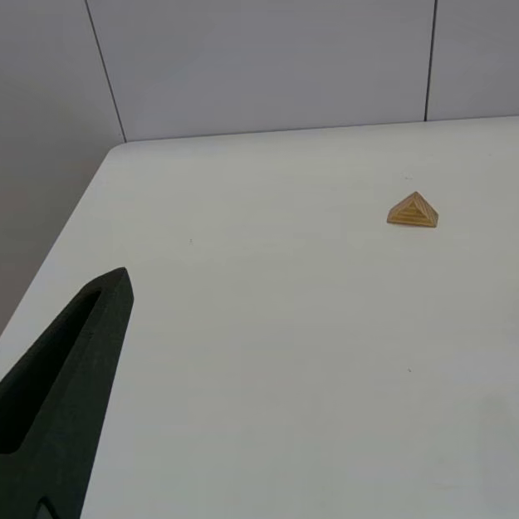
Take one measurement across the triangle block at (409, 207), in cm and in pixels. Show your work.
Real span ≈ 4.0 cm
Endpoints: (394, 206), (435, 211)
Apparent span = √((435 - 394)² + (211 - 206)²) = 41 px
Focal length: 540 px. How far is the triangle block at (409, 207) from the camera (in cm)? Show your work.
Distance = focal length · real span / apparent span = 540 · 4.0 / 41 = 52.7 cm
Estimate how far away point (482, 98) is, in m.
0.689
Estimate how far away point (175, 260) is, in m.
0.501
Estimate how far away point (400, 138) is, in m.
0.675
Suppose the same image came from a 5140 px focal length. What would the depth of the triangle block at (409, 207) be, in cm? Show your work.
Distance = focal length · real span / apparent span = 5140 · 4.0 / 41 = 501.5 cm
